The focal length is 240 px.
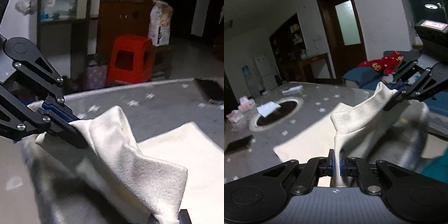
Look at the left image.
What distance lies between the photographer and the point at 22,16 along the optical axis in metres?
1.845

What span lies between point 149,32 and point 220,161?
2.207m

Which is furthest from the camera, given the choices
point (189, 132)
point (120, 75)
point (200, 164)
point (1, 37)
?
point (120, 75)

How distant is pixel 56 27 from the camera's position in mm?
1959

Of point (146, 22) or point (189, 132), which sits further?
point (146, 22)

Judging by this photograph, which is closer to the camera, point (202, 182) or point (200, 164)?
point (202, 182)

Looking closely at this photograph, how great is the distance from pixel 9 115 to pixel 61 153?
8.4 centimetres

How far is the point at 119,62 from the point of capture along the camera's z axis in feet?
7.287

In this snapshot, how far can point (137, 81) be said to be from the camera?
2195 mm

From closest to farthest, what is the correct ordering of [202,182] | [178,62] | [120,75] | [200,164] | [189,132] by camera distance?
[202,182] < [200,164] < [189,132] < [120,75] < [178,62]

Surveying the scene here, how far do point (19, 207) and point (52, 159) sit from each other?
2.940ft

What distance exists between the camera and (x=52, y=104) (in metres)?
0.240

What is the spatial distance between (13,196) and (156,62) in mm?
1885

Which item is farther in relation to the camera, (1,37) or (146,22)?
(146,22)

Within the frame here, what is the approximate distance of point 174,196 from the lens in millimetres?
125

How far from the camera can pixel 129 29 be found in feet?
7.685

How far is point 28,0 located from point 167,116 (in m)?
1.816

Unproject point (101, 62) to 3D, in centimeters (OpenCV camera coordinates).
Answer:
(-10.1, -43.9, 210.4)

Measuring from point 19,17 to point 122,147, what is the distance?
2.049m

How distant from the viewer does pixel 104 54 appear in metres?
2.196

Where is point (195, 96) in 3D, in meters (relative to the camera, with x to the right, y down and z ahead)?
(0.212, -0.044, 0.597)

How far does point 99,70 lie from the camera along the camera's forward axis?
6.698 ft

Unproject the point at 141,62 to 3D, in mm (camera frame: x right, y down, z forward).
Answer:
(244, -447, 2119)
